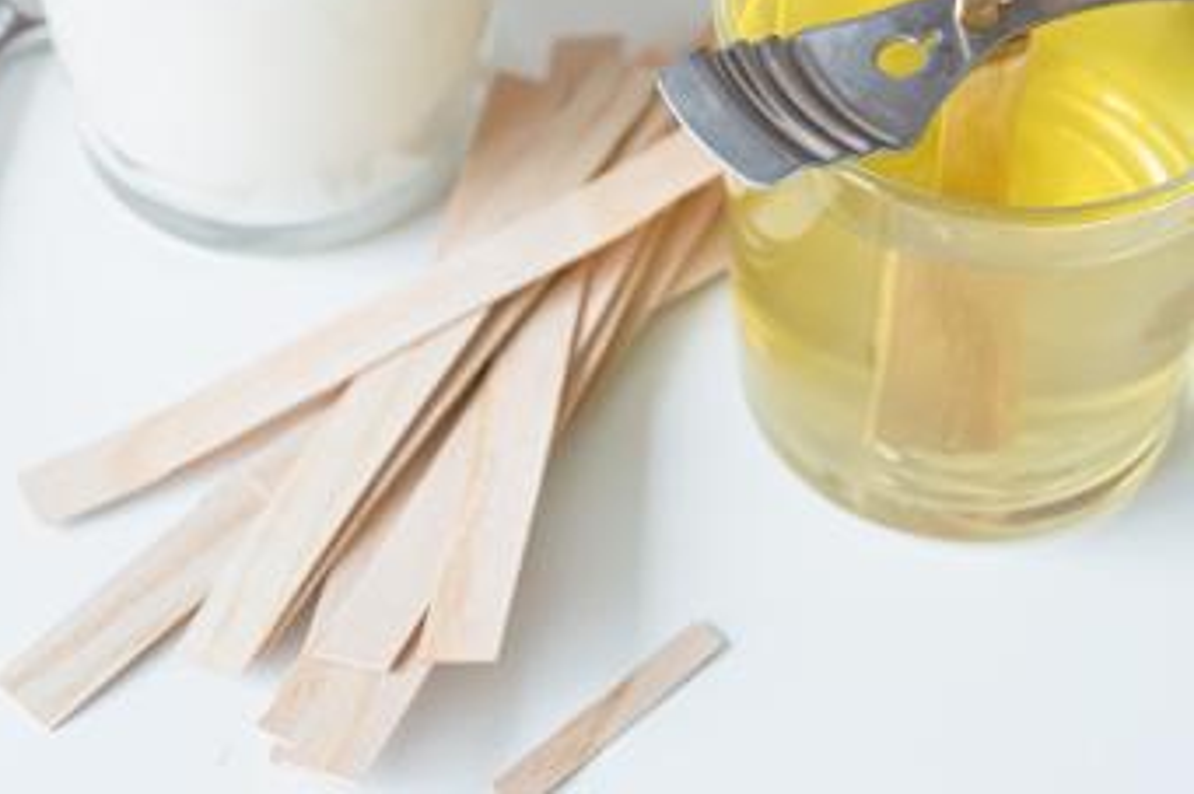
Question: camera to the wooden stir stick @ (971, 166) distance pls
Answer: Somewhere near 61.1 cm.

